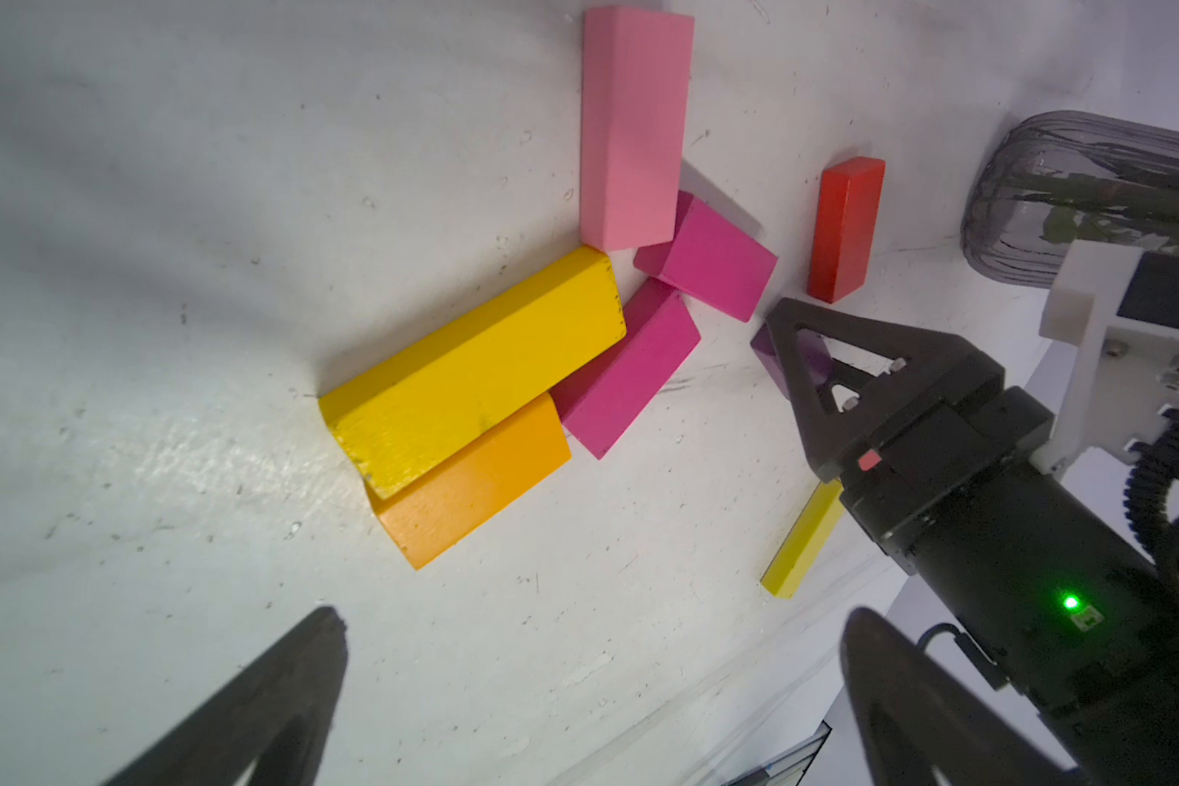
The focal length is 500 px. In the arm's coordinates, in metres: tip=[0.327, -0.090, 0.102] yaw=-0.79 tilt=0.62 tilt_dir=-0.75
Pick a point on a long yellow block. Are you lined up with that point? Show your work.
Long yellow block: pixel (471, 368)
Going straight down, the gripper lands at: (460, 447)
Error right in the picture ≈ 0.006 m
Error up in the picture ≈ 0.023 m
Picture right, in the arm's axes = (cos(yaw), sin(yaw)) = (cos(-0.79), sin(-0.79)) = (0.704, -0.710)
Picture up, in the arm's axes = (-sin(yaw), cos(yaw)) = (0.710, 0.704)
Move = error right × picture right + error up × picture up = 0.006 × (0.704, -0.710) + 0.023 × (0.710, 0.704) = (0.021, 0.012) m
Target = tip + move = (0.327, -0.090) + (0.021, 0.012) = (0.348, -0.078) m
Distance to move = √(0.021² + 0.012²) = 0.024 m
Lined up (within 0.02 m)? 0.024 ≥ 0.02, so no
